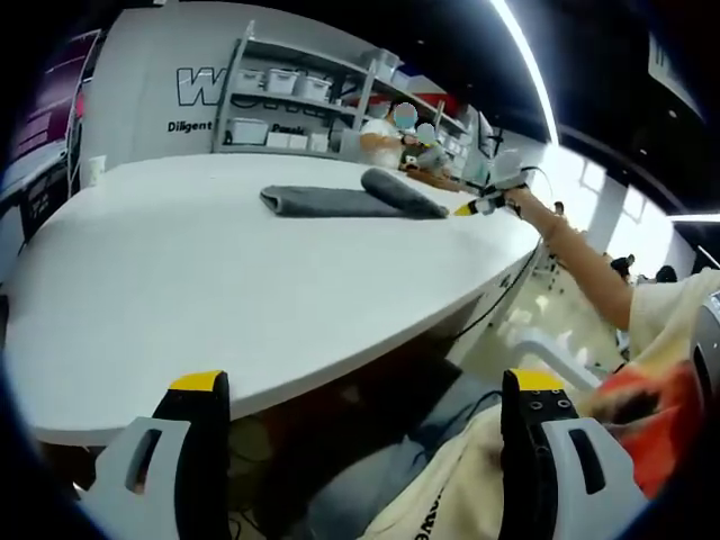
How much more remote from the camera is the point at (394,90) than the point at (385,153)?
Answer: approx. 0.92 metres
Where along the depth axis is the point at (241,140), counting from the camera?
Answer: approx. 1.91 metres
The point at (537,316) — depth?
Answer: approx. 2.07 metres
The point at (307,300) is less than 0.28 metres from camera, true?
Answer: yes
How much distance lies between the point at (394,90) and the point at (385,153), point to point?
Answer: approx. 1.81 metres
i need the depth for the point at (442,251)
Answer: approx. 0.38 metres
Please tell me the depth of the point at (476,248) as seen from the camera.
Answer: approx. 0.46 metres
Q: distance between the point at (307,300) and the point at (476,248)?
Answer: approx. 0.39 metres
